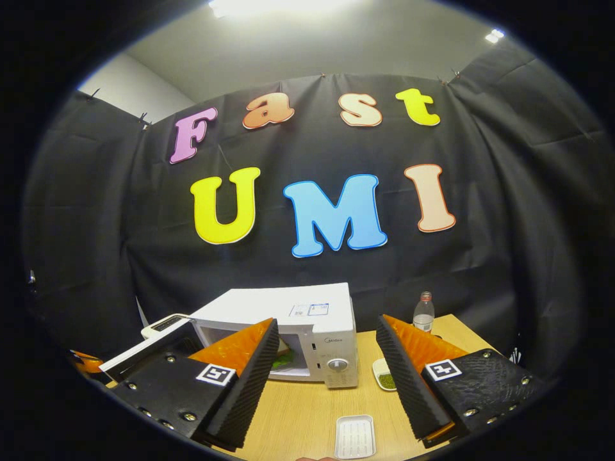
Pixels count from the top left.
Question: need distance the microwave at column 296, row 310 to the sandwich at column 282, row 360
Measure in meters. Leave out the unit.
Answer: 0.208

Question: Estimate the distance that separates pixel column 444, row 218 and pixel column 188, row 141. Measure in meters. Leave out the unit.
Answer: 1.176

Question: Please report the distance between the lens and the sandwich at column 282, row 360. Measure in meters. Leave out the unit.
Answer: 0.467

